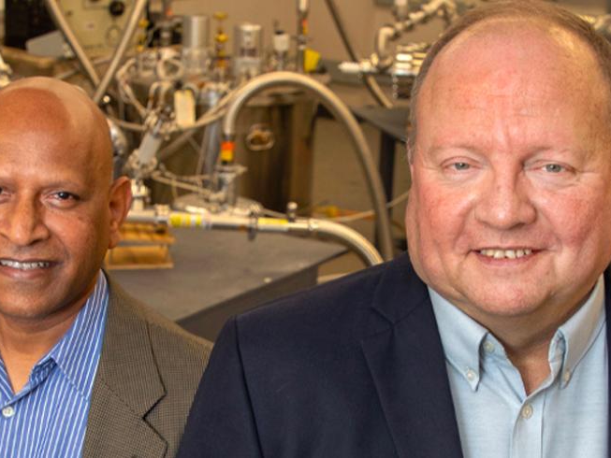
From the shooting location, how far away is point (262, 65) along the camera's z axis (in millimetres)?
4305

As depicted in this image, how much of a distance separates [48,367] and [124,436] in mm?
119

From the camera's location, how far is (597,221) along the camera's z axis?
1.09 metres

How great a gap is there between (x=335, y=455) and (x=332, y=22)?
20.6 ft

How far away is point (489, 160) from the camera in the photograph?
107cm

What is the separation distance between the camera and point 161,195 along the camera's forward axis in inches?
172

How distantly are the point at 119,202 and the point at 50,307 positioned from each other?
0.59 ft

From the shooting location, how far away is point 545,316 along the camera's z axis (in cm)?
113

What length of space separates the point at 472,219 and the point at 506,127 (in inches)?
3.2

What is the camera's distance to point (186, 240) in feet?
9.55

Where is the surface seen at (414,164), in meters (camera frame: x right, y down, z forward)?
(0.10, -0.06, 1.13)

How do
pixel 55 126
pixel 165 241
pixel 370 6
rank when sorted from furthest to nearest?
pixel 370 6 → pixel 165 241 → pixel 55 126

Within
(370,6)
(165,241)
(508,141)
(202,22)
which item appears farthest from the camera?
(370,6)

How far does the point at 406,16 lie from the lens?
4182 mm

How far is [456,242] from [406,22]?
3143 millimetres

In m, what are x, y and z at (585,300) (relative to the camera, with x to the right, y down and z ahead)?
(0.26, 0.07, 1.17)

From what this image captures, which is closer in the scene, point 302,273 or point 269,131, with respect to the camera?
point 302,273

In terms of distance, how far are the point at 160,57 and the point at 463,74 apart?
314cm

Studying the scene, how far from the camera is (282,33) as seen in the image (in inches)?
170

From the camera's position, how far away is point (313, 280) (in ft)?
9.46

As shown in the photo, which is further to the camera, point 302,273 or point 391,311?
point 302,273

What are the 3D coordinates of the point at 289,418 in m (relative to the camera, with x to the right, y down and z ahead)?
(-0.01, 0.17, 1.12)

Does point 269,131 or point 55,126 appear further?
point 269,131
